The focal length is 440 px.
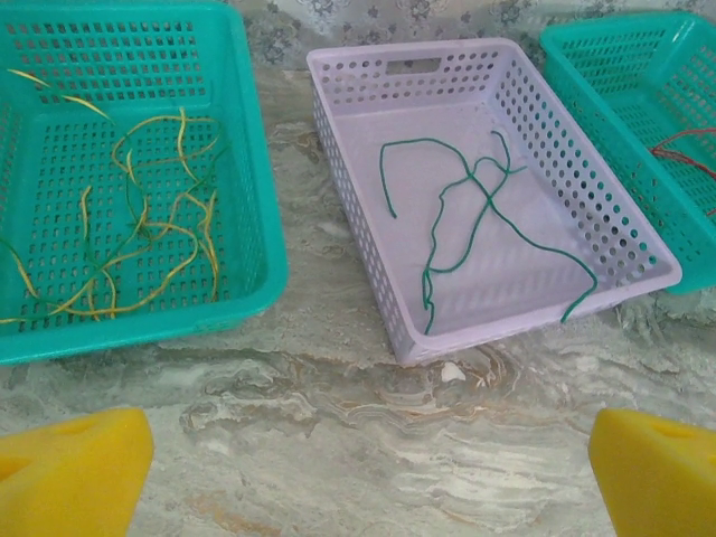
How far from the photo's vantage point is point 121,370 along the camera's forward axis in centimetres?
35.0

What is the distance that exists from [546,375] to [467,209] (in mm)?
188

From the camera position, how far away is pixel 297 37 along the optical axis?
0.53 m

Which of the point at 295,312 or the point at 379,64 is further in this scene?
the point at 379,64

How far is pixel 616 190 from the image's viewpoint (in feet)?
1.36

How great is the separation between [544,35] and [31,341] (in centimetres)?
55.3

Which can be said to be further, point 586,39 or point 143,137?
point 586,39

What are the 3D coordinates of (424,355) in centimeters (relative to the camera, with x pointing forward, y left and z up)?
(36.7, -5.1, -7.2)

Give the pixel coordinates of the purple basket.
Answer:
(348, 180)

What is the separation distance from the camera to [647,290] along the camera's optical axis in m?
0.35

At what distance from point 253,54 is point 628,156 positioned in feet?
1.43

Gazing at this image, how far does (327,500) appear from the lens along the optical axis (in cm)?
32.4

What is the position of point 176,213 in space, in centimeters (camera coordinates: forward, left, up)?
(42.5, 18.2, 5.4)

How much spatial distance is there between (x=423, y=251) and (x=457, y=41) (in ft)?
0.83

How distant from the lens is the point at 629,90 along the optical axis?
2.011ft

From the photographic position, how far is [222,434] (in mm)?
337

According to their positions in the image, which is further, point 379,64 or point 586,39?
point 586,39

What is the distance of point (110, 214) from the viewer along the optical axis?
0.42 metres

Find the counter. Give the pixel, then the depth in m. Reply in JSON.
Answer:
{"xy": [314, 370], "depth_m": 0.371}
